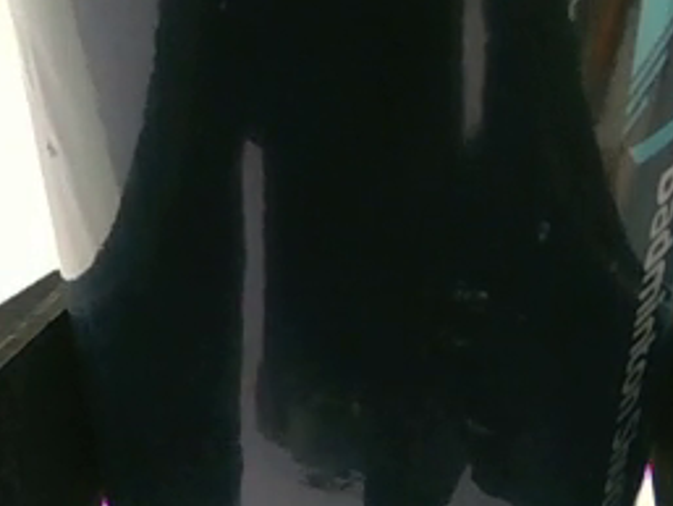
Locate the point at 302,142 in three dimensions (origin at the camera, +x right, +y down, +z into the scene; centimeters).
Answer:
(-0.2, -0.8, 8.5)

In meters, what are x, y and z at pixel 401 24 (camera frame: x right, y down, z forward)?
(0.005, -0.016, 0.079)

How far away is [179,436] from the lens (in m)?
0.111

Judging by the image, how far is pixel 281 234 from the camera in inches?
3.55

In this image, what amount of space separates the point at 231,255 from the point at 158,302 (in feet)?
0.038

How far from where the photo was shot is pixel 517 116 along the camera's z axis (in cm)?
8.4

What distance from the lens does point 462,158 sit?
3.36 inches

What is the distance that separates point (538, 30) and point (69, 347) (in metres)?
0.069

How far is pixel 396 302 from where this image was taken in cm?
9.3

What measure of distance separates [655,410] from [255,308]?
0.168 feet

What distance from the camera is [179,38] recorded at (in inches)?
3.24

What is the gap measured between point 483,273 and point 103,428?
5.2 cm

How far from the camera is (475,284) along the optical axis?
9.3 cm

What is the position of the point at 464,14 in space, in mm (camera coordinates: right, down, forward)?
(9, -17, 79)

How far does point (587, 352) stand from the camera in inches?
4.08

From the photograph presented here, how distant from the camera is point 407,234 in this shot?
8.9cm
